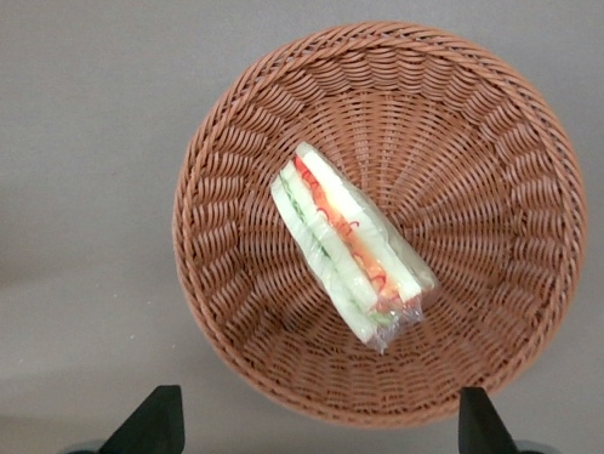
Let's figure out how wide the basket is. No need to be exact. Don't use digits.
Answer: twenty-nine centimetres
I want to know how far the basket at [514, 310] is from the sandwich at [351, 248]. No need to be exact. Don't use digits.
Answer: sixteen centimetres
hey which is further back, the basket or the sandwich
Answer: the basket
